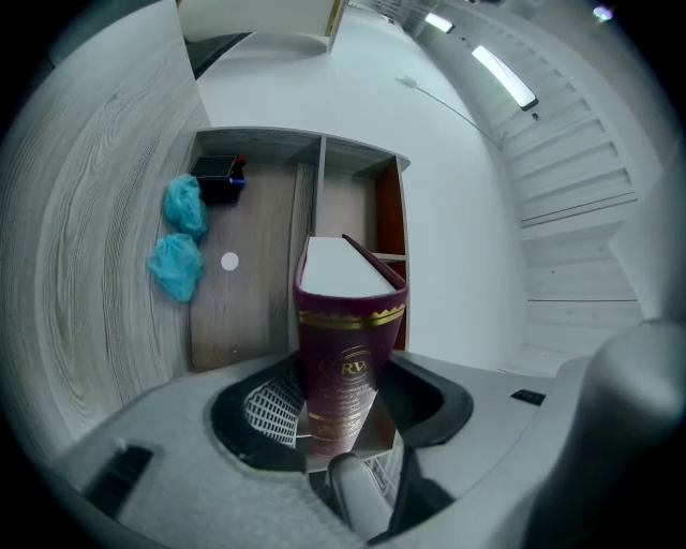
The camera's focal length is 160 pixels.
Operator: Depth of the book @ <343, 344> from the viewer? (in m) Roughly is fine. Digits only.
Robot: 0.06
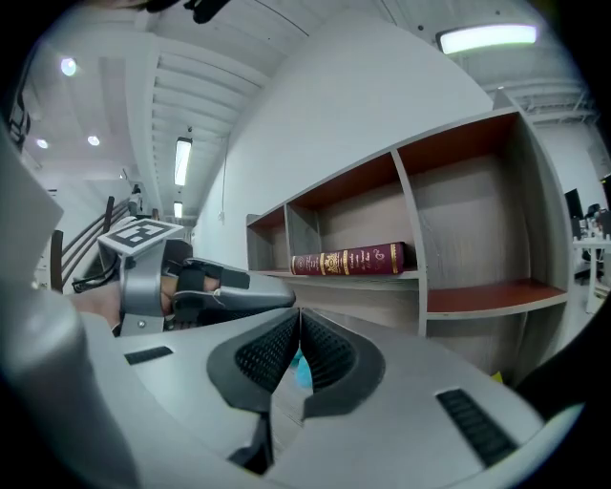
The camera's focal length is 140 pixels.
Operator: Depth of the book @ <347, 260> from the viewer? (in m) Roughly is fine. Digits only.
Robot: 0.23
